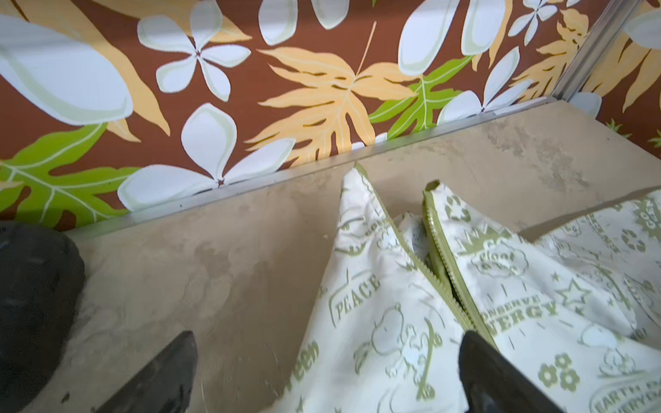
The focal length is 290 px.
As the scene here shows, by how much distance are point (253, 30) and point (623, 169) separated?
584 millimetres

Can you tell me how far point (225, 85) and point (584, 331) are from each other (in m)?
0.400

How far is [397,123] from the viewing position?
0.477 m

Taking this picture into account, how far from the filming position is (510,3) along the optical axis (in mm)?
400

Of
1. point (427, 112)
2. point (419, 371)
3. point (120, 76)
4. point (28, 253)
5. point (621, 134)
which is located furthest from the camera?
point (621, 134)

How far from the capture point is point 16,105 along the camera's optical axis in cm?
24.2

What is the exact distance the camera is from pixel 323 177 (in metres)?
0.402

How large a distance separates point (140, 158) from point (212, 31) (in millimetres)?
161

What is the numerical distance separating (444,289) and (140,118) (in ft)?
1.091

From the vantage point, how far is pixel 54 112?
25.8cm

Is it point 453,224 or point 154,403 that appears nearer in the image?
point 154,403

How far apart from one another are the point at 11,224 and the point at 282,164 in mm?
283

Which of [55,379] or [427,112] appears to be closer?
[55,379]

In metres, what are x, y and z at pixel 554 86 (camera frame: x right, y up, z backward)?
(0.489, 0.246, -0.617)

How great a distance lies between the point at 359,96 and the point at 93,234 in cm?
36.7

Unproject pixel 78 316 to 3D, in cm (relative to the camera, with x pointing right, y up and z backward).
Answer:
(-23.4, -9.5, -27.2)

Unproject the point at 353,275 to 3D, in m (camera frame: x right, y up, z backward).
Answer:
(0.018, -0.050, -0.231)

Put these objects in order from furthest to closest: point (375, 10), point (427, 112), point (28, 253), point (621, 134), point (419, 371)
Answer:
point (621, 134) → point (427, 112) → point (375, 10) → point (28, 253) → point (419, 371)

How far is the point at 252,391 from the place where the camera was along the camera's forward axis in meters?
0.250

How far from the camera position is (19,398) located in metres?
0.219

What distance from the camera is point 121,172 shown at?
1.076 feet

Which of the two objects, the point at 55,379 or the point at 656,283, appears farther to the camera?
the point at 656,283

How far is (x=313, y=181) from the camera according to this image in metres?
0.396
